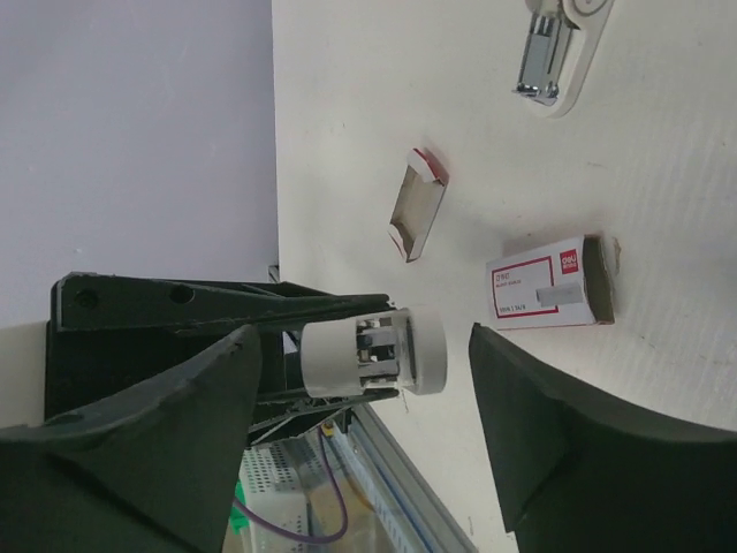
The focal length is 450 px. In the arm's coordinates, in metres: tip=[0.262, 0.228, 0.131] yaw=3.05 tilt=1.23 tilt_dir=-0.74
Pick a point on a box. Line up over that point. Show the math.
Box: pixel (554, 285)
Where the gripper would land: (590, 295)
Offset right in the picture ~ -0.019 m
Offset up in the picture ~ -0.001 m
Picture right, in the arm's axes = (cos(yaw), sin(yaw)) = (cos(3.05), sin(3.05)) = (-0.996, 0.091)
Picture up, in the arm's axes = (-sin(yaw), cos(yaw)) = (-0.091, -0.996)
Move = offset right * picture right + offset up * picture up = -0.019 * (-0.996, 0.091) + (-0.001) * (-0.091, -0.996) = (0.019, -0.001) m
Goal = tip + move = (0.262, 0.228) + (0.019, -0.001) = (0.281, 0.227) m
Distance to move = sqrt(0.019**2 + (-0.001)**2) = 0.019 m
Lined up to begin with (within 0.02 m)? 0.019 < 0.02, so yes
